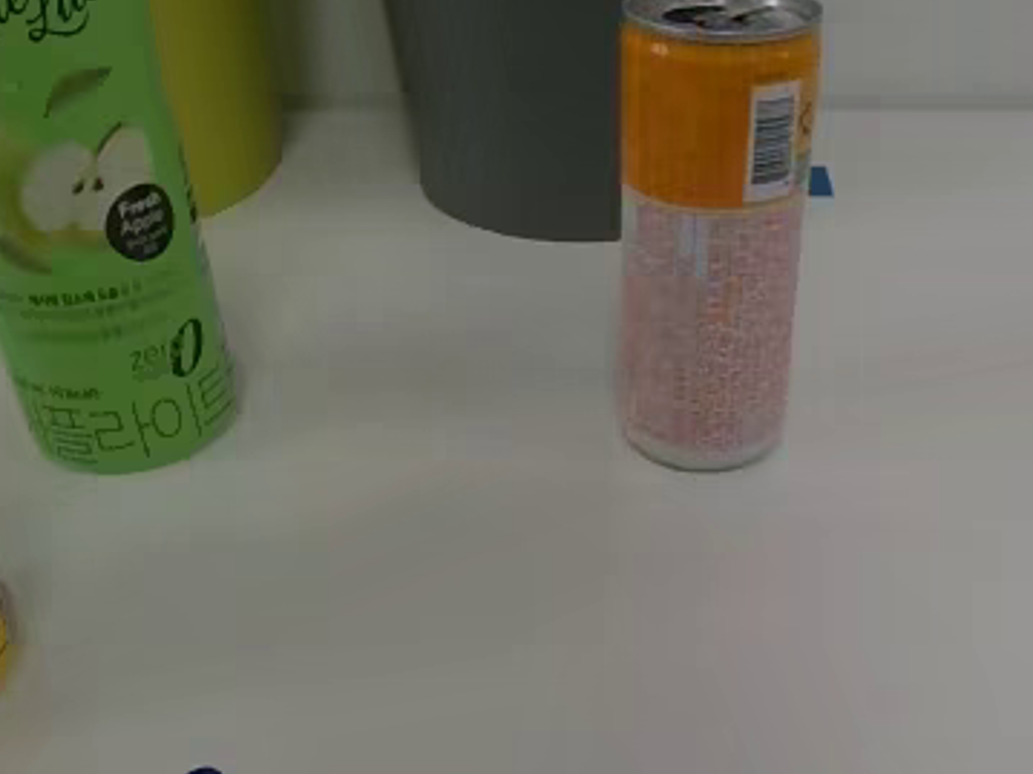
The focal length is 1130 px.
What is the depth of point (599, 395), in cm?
38.5
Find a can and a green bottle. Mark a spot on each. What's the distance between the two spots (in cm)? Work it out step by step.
Can: pixel (715, 105), depth ~ 27.8 cm
Green bottle: pixel (76, 214), depth ~ 29.5 cm
Difference across the image ~ 16.9 cm
Depth difference = 29.5 - 27.8 = 1.7 cm
Total distance = sqrt(difference across the image**2 + depth difference**2) = sqrt(16.9**2 + 1.7**2) = 17.0 cm
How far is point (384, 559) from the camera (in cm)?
31.4
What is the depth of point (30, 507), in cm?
33.0
